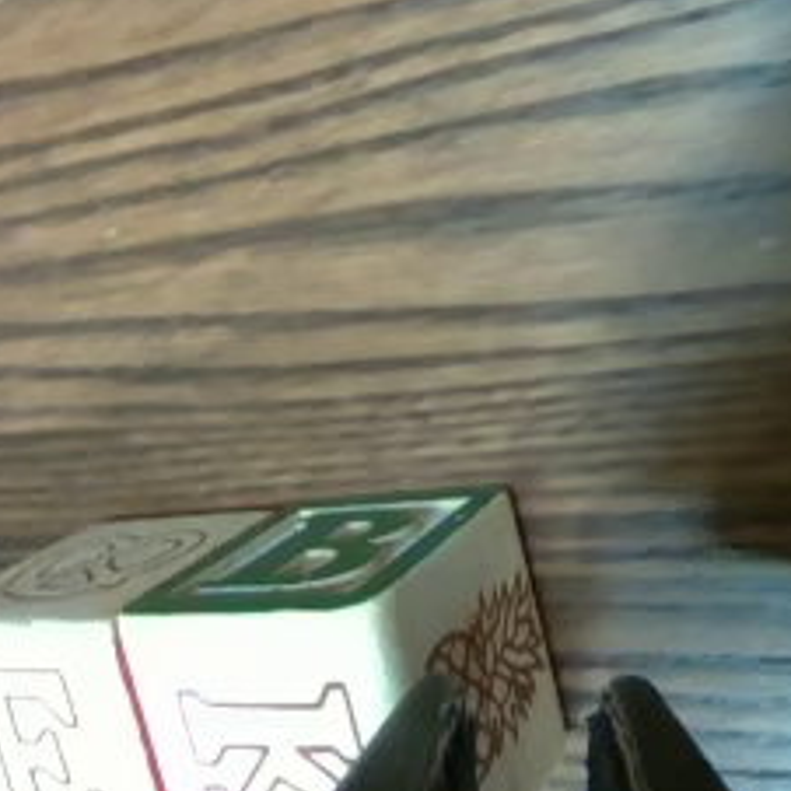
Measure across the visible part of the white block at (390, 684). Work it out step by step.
True size: about 4.0 cm
Edges: (153, 734), (546, 652)
Apparent size = sqrt((546 - 153)^2 + (734 - 652)^2) = 401 px
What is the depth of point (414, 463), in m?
0.125
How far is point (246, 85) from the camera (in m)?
0.123
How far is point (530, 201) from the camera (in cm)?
11.3
